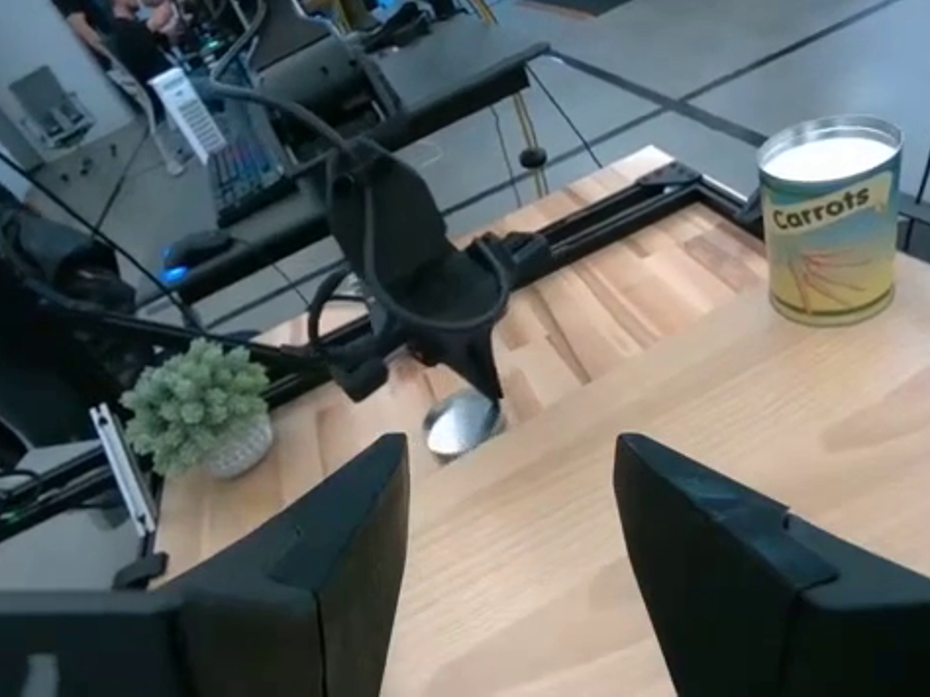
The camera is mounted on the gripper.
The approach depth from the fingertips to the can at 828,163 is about 243 millimetres.
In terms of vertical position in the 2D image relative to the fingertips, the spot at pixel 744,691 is further down.
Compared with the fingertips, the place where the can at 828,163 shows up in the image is higher.
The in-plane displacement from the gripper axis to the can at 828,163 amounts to 179 millimetres right and 30 millimetres up.
